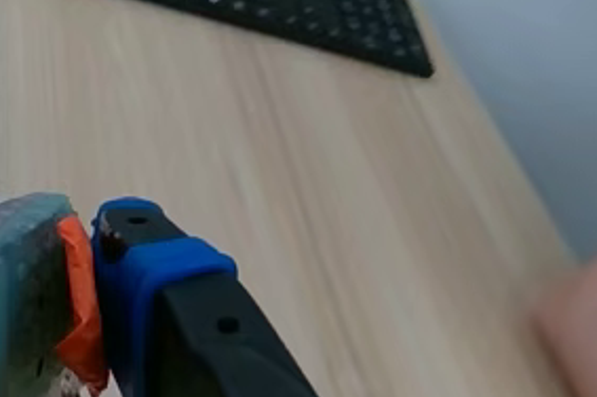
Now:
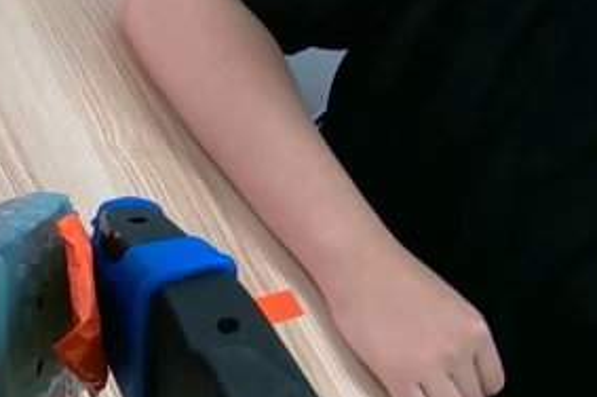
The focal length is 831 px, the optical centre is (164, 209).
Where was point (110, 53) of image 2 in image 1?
[530, 365]
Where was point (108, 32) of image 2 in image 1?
[520, 328]
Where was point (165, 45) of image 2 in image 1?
out of view
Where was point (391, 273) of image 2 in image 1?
out of view
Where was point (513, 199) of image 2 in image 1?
out of view
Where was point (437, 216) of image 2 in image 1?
out of view
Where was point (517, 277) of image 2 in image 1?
out of view
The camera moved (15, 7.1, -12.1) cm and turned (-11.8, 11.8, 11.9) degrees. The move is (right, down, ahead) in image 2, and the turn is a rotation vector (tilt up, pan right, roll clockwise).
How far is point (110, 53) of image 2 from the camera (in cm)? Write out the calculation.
In image 1: (530, 365)
Lens distortion: small
Without the rotation = (530, 365) rotated by (11.8, -11.8, -11.9) degrees = (344, 132)
Shift in x = 344 − 110 = 234 px
Pixels from centre = 344 − 164 = 180 px
Depth = (focal length × move right − pixels from centre × move ahead) ÷ shift = (831 × 15 − 180 × (-12.1)) ÷ 234 = (12465 − (-2178)) ÷ 234 = 14643 ÷ 234 = 62.6 cm
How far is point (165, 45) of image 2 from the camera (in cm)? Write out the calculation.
In image 1: out of view, so can't triangulate
Depth ≈ 59.0 cm
